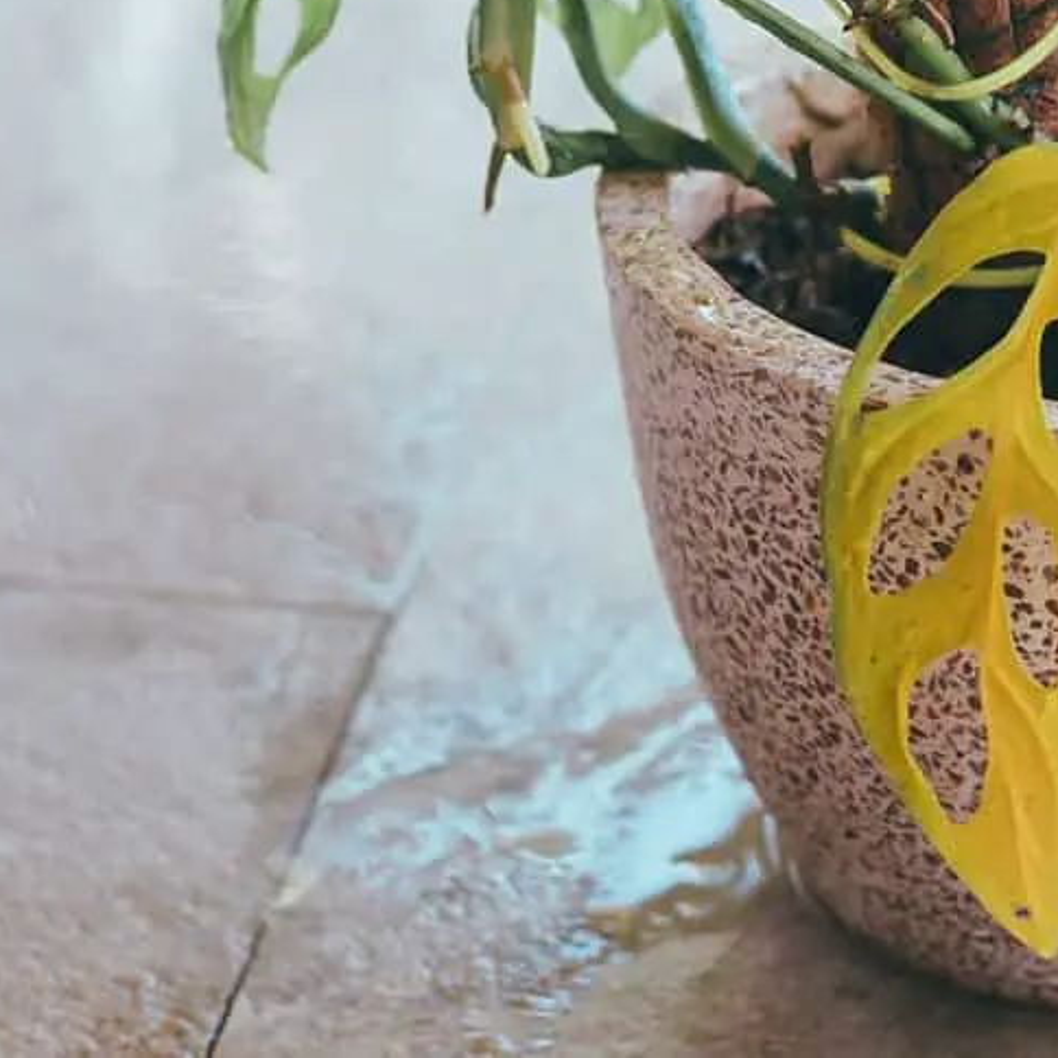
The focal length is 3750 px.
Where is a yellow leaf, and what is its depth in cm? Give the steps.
Location: (1013, 486)
Edges: (973, 892), (1045, 145)
Apparent size = sqrt((1045 - 973)**2 + (892 - 145)**2) = 750 px
True size ~ 13.2 cm
Distance = focal length * true size / apparent size = 3750 * 13.2 / 750 = 66.0 cm
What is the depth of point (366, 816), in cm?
87.4
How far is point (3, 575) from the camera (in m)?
0.96
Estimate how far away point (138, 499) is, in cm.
98.9
